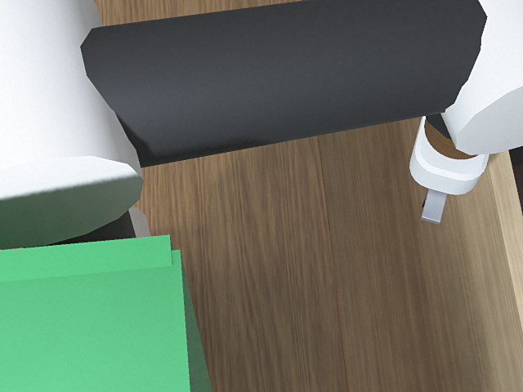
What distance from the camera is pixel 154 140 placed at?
37.9 cm

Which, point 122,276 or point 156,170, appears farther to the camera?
point 156,170

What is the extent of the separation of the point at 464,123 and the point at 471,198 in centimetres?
30.9

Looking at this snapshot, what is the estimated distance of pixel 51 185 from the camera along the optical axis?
0.351m

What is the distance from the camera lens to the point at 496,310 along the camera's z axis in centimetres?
67.7

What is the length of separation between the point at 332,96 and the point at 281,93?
28 mm

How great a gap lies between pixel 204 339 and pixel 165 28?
0.440 metres

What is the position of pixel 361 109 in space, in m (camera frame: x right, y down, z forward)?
(0.052, -0.046, 0.414)

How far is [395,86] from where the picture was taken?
0.411 metres

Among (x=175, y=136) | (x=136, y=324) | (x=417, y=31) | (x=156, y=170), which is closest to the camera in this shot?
(x=136, y=324)

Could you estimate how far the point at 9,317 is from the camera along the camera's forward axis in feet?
0.949

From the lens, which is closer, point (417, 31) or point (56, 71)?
point (56, 71)

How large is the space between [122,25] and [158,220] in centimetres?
44.1

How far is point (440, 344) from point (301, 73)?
1.809 ft

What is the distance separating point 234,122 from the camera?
1.275ft

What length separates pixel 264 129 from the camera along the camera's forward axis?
1.313 feet

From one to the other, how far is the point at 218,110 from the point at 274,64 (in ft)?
0.118

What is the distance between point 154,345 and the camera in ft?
0.940

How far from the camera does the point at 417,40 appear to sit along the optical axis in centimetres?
40.9

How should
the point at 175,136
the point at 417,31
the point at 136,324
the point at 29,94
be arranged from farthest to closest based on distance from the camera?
the point at 417,31 → the point at 175,136 → the point at 29,94 → the point at 136,324

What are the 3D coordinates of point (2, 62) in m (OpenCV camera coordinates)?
(-0.113, -0.058, 0.344)

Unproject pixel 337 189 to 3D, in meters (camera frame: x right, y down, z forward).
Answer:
(0.150, -0.014, 1.555)
